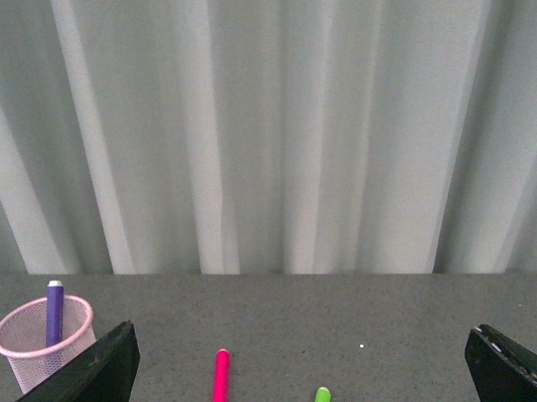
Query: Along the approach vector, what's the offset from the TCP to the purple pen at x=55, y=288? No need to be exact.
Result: 27 cm
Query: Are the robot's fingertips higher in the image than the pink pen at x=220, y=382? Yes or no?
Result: yes
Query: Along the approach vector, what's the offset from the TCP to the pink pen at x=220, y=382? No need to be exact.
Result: 23 cm
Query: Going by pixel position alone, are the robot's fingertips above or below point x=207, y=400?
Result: above
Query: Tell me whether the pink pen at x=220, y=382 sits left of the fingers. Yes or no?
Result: yes
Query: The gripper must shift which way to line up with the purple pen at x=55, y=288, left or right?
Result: left
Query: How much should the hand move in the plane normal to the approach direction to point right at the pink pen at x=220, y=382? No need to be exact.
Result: left: 5 cm; down: 28 cm
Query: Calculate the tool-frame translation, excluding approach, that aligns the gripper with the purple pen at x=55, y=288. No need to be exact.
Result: left: 23 cm; down: 18 cm
